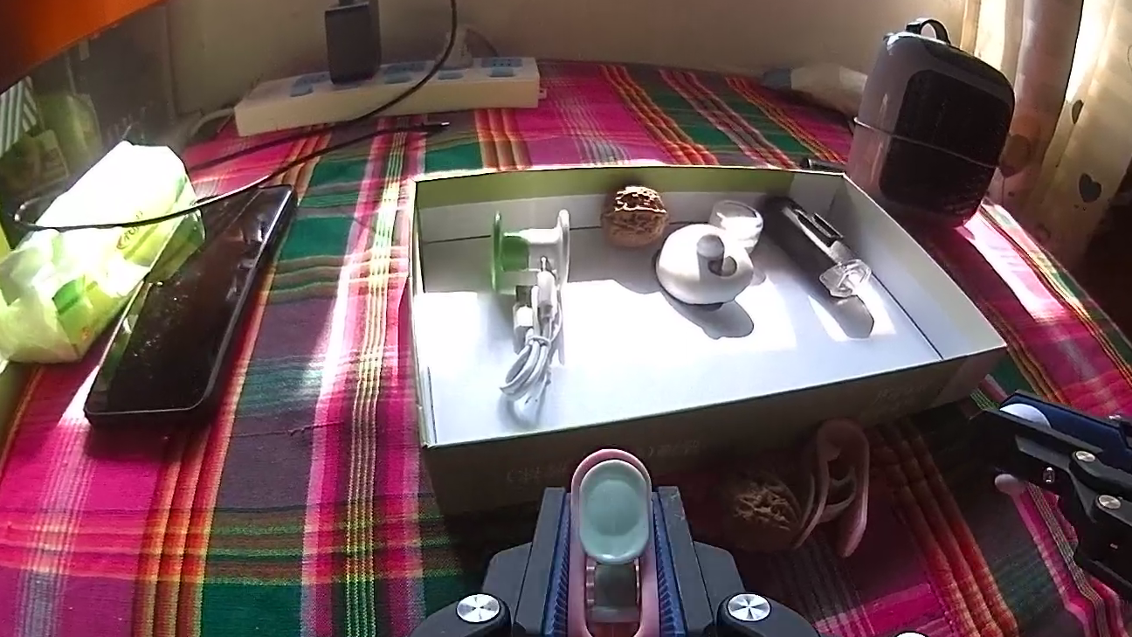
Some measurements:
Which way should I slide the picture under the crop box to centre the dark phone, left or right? Right
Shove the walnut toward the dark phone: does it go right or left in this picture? Left
